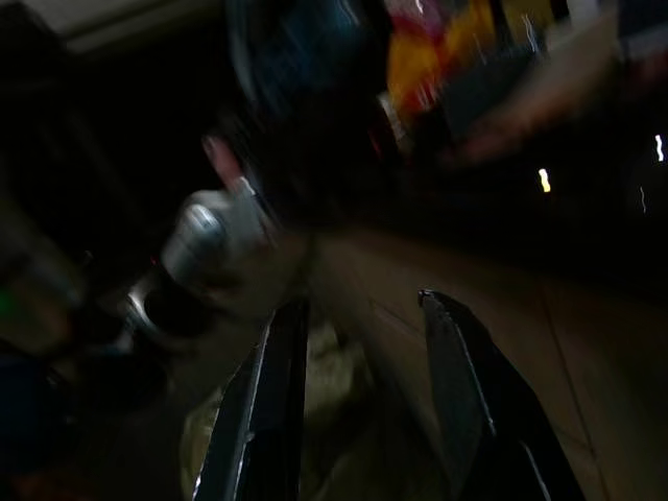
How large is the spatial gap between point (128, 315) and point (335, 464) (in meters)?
0.663

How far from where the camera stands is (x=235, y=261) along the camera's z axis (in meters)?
0.302

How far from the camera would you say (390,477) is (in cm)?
88.3

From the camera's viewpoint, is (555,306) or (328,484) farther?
(328,484)

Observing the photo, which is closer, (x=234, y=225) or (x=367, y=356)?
(x=234, y=225)

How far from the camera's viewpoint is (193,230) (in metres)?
0.290

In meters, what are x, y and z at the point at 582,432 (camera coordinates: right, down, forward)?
(0.192, 0.148, 0.323)

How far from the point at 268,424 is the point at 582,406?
32.2 cm

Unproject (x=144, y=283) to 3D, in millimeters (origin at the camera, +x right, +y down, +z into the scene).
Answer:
(-153, 34, 341)

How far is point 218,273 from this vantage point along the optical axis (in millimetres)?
313

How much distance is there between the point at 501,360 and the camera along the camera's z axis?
0.255 feet

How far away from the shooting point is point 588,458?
0.335 m

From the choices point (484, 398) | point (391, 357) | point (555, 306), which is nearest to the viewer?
point (484, 398)

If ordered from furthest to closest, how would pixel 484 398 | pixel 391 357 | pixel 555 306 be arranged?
pixel 391 357 → pixel 555 306 → pixel 484 398

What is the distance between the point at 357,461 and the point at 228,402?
910 mm

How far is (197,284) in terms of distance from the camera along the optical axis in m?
0.322

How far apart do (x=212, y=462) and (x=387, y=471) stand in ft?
3.115

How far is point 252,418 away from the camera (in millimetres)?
67

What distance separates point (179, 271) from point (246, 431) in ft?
0.884

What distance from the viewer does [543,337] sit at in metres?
0.309

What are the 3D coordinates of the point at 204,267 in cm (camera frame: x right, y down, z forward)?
(-9.4, 1.9, 30.6)

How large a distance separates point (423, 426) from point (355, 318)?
26.2 centimetres
